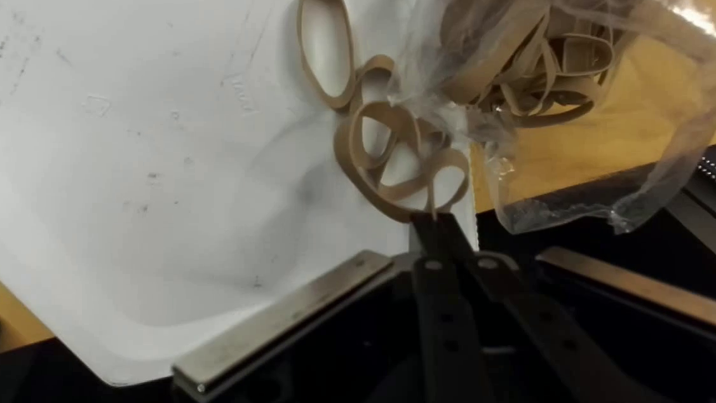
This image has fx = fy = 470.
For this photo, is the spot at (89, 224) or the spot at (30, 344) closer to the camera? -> the spot at (89, 224)
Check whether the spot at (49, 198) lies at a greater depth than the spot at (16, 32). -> yes
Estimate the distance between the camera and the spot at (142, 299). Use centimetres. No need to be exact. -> 28 centimeters
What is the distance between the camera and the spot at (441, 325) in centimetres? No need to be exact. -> 9 centimeters
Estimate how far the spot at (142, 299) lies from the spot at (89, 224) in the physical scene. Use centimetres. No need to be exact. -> 6 centimeters
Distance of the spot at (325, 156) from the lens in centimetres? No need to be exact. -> 24 centimeters
